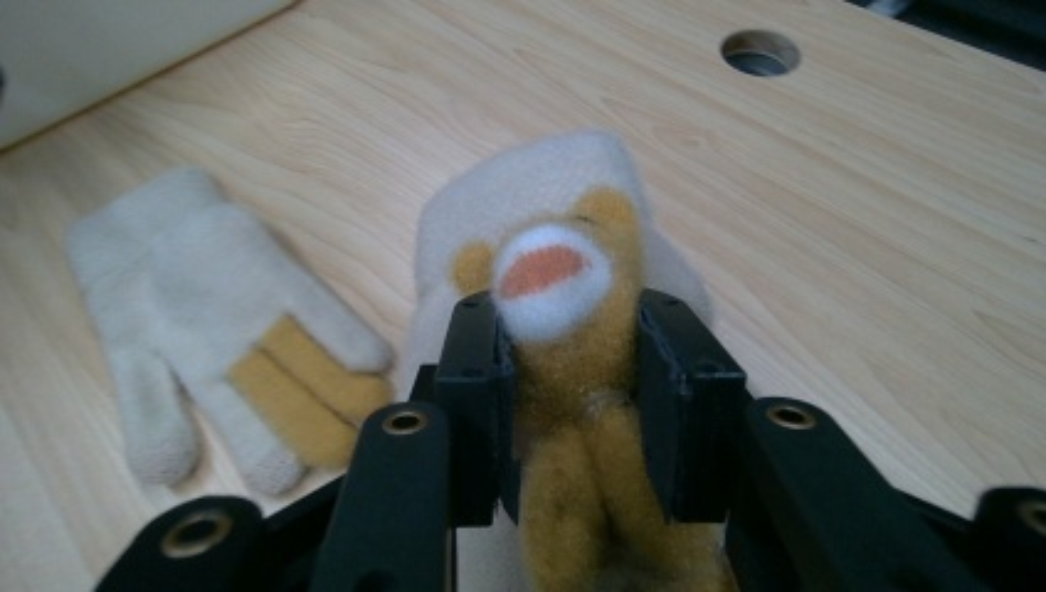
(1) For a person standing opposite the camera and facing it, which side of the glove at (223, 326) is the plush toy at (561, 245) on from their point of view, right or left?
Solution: Left
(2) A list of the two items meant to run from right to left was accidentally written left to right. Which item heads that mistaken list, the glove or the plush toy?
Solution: The glove
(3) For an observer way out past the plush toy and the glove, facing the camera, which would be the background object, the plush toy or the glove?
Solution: The plush toy
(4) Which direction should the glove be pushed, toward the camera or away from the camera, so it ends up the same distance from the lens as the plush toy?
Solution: Toward the camera
